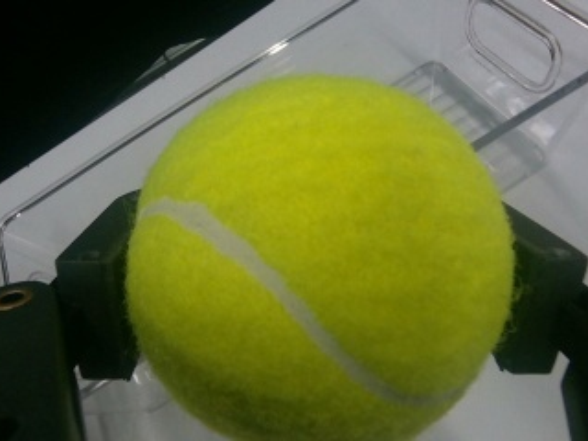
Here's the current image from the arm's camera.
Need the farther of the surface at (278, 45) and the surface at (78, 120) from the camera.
the surface at (78, 120)
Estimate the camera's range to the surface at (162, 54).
124.4cm
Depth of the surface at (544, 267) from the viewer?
7.4cm
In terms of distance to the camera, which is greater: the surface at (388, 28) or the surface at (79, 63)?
the surface at (79, 63)
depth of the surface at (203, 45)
129.1cm
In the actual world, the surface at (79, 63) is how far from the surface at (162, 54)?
24.8cm
